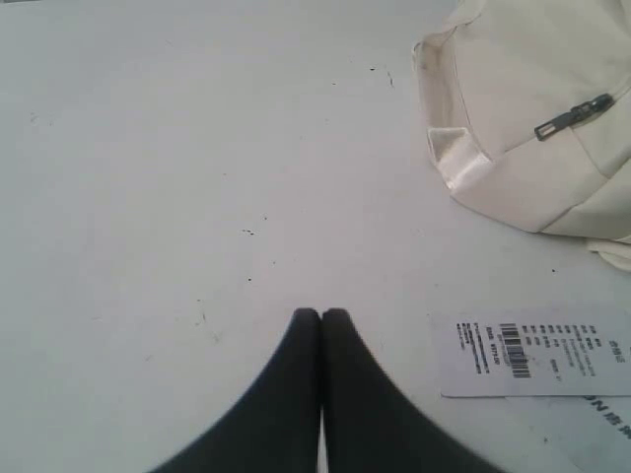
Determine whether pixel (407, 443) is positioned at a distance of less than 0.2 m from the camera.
yes
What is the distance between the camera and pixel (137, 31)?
About 0.571 m.
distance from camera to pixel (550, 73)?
0.296 m, roughly.
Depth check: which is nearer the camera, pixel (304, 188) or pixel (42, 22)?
It's pixel (304, 188).
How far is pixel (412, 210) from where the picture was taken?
I'd say 0.328 m.
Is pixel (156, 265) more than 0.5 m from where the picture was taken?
no
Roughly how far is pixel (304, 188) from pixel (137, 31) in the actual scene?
Just about 0.357 m.
